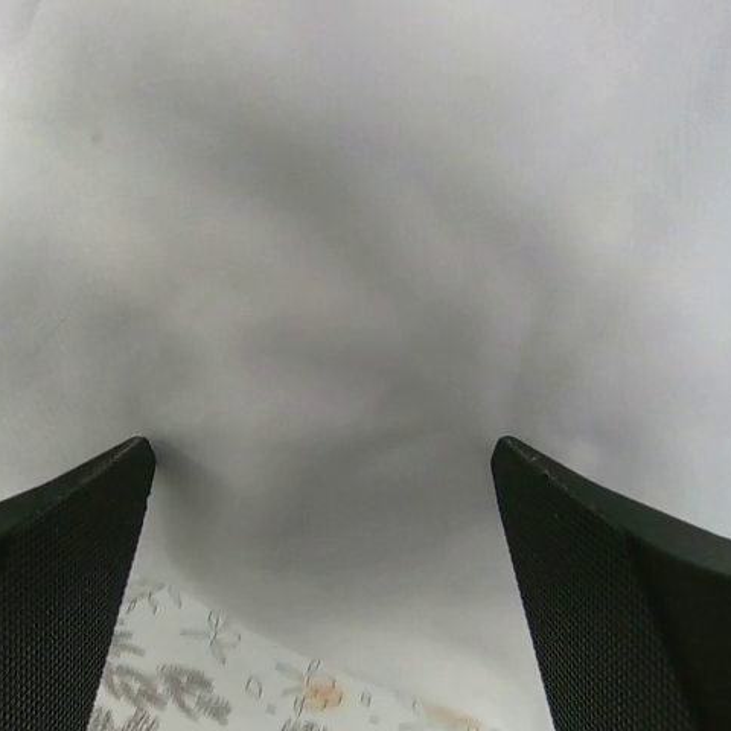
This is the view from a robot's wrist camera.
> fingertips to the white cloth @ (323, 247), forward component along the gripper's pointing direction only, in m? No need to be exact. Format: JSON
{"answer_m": 0.03}
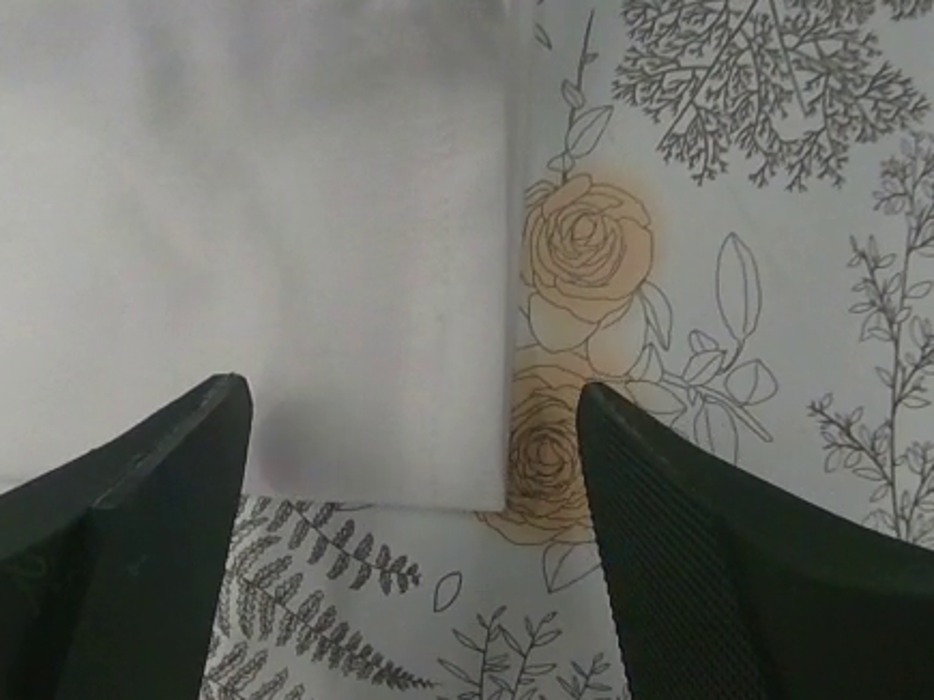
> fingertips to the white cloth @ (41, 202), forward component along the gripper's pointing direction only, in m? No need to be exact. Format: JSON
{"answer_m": 0.04}
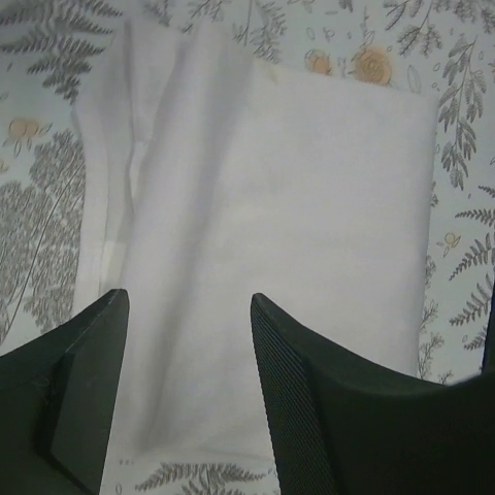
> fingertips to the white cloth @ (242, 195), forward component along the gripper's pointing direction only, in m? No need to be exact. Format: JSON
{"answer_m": 0.10}
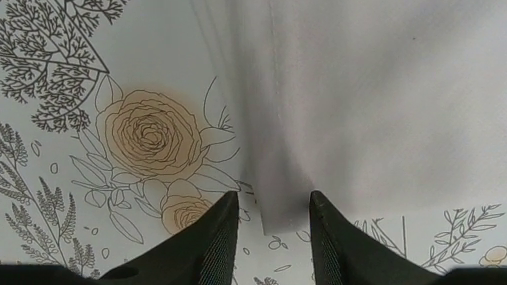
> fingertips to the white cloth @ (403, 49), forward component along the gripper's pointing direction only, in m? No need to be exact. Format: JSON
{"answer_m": 0.03}
